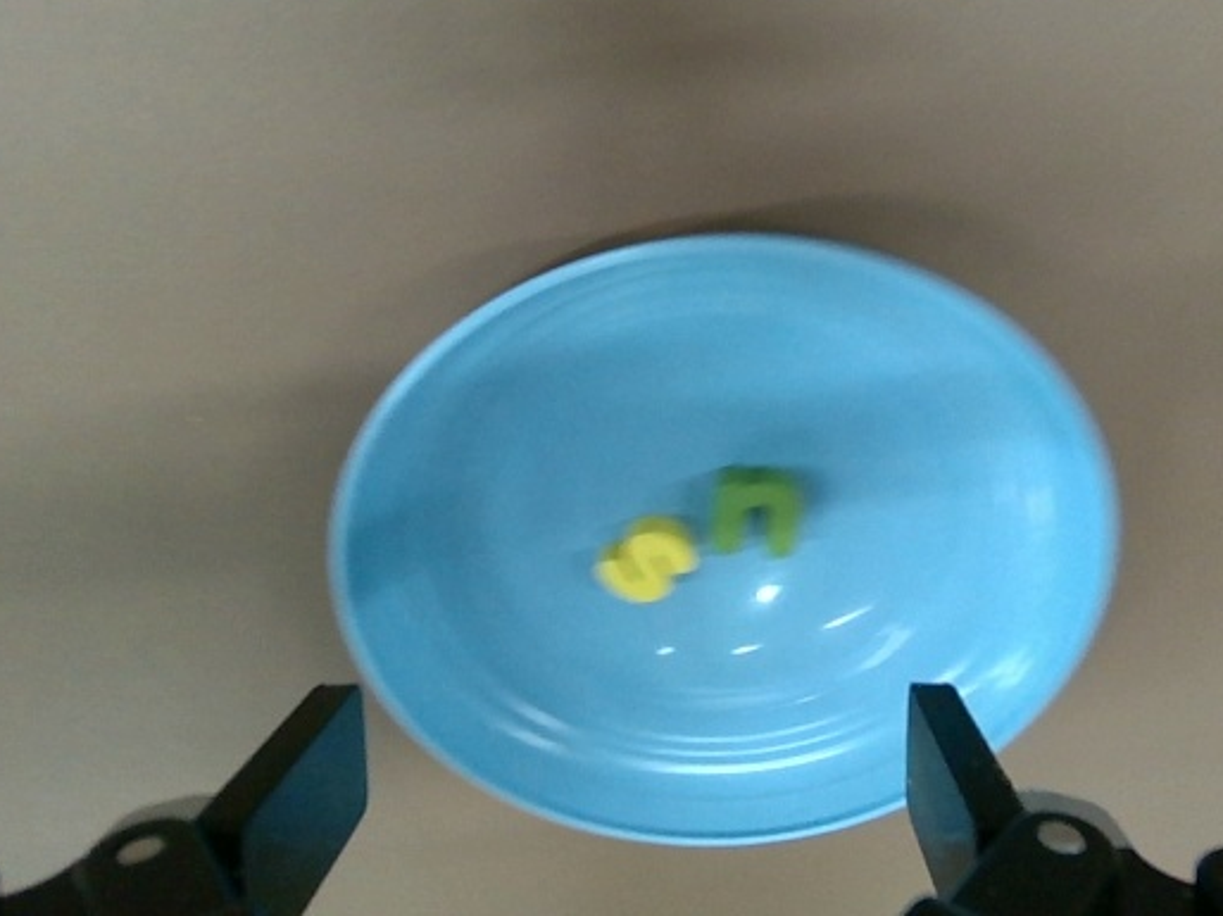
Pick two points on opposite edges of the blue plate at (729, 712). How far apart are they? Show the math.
Physical span ≈ 19.2 cm
Edges: (331, 540), (1114, 540)
Span in pixels = 1114 - 331 = 783 px
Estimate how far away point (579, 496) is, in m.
0.244
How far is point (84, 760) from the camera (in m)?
0.292
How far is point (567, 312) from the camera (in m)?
0.215
